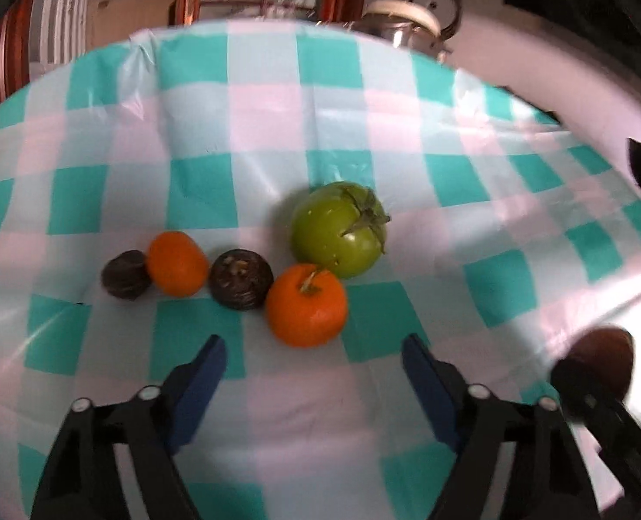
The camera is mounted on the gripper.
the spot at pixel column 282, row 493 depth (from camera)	86 mm
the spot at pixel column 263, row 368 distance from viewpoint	132 mm
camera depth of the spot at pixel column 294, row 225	152 mm
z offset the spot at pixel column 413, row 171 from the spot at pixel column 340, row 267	66 mm
